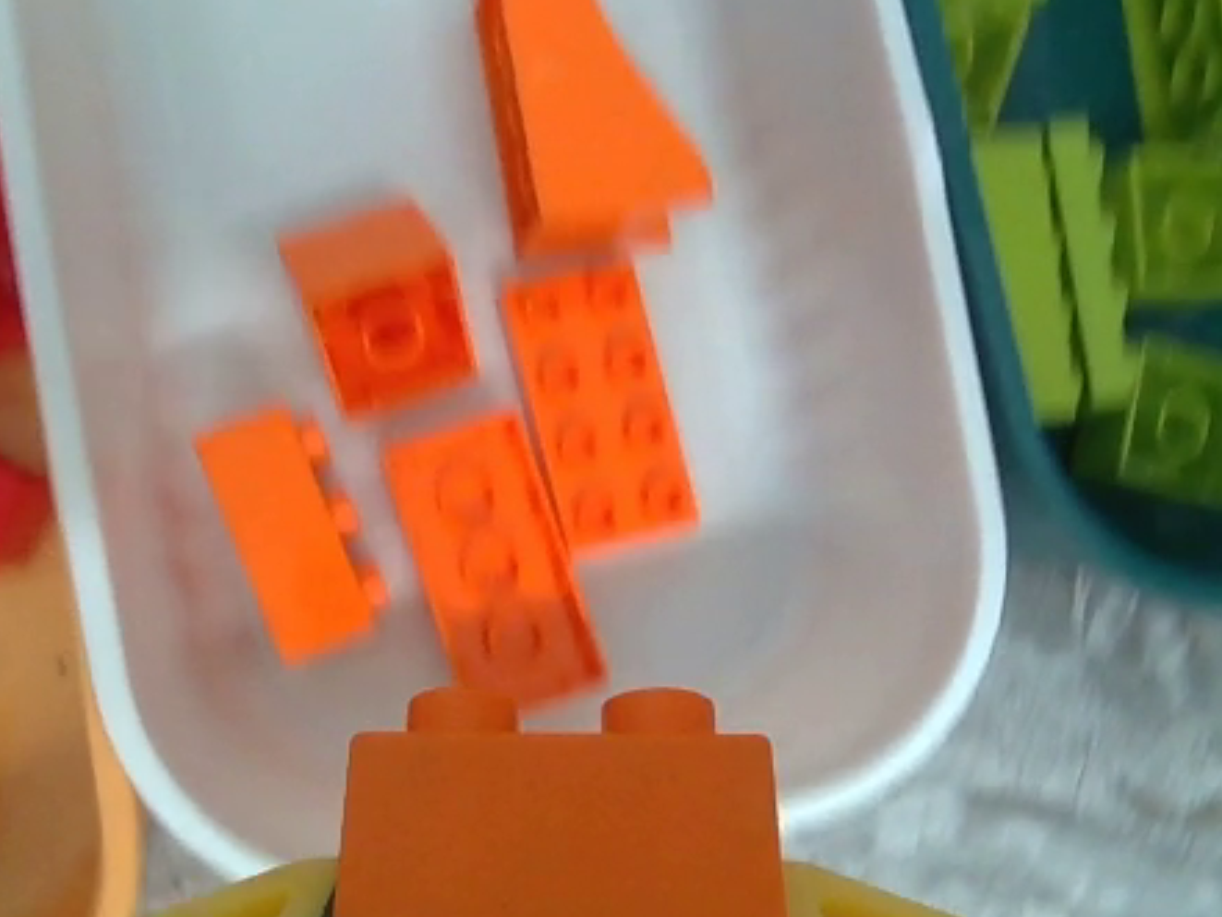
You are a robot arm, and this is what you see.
**Question:** Judging by the image, how wide do you think the orange cube at (x=372, y=272) is in millimeters? Digits only.
**Answer:** 31

**Question:** Estimate the true distance between the white tray at (x=231, y=37) and the orange cube at (x=372, y=272). Use millimeters. Digits only.
**Answer:** 73

